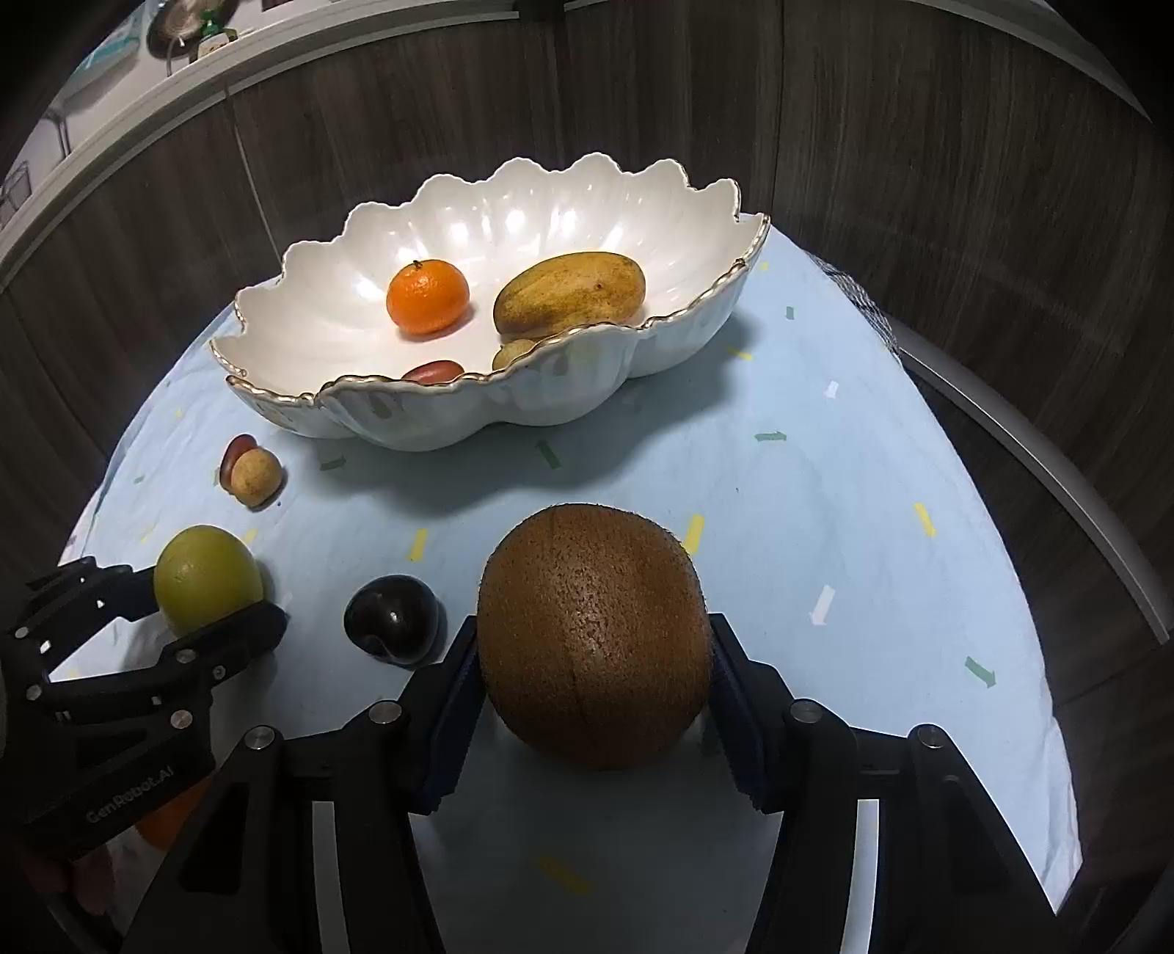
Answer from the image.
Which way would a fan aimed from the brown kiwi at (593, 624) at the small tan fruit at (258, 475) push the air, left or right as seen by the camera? Left.
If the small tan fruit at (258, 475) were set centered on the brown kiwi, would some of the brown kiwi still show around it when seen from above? Yes.
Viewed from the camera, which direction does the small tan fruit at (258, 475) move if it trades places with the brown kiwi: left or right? Right.
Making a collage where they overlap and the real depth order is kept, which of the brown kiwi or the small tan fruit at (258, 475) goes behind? The small tan fruit.
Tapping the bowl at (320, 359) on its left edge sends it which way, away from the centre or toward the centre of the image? Toward the centre.
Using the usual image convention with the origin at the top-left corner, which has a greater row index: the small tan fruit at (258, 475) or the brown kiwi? The brown kiwi.
